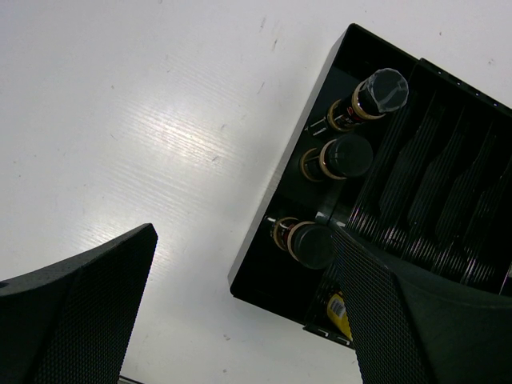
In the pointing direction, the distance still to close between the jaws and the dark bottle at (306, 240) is 6.1 cm.
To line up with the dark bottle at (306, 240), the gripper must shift right.
